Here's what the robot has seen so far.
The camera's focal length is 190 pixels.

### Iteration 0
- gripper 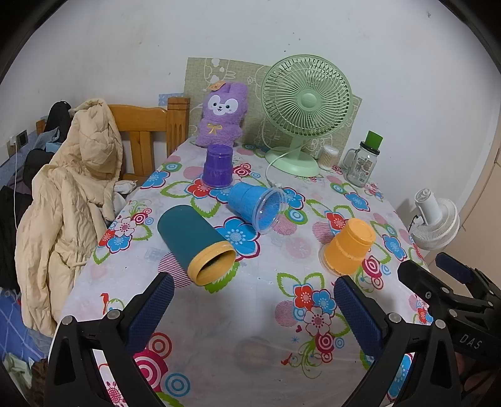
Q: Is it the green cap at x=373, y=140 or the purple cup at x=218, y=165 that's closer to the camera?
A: purple cup

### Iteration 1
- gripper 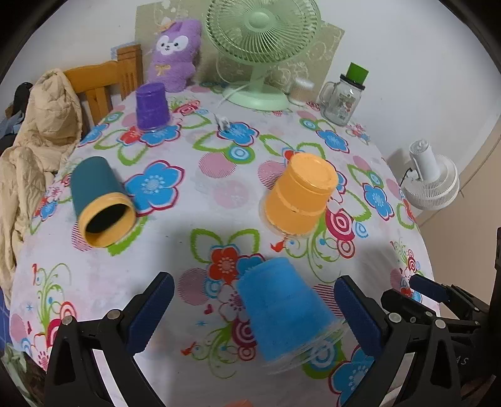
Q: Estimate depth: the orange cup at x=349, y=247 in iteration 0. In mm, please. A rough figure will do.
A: 253
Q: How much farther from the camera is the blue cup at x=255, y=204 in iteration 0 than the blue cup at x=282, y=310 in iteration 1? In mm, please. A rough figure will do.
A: 170
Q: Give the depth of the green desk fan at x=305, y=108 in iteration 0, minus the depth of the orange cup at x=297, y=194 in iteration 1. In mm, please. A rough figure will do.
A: 188
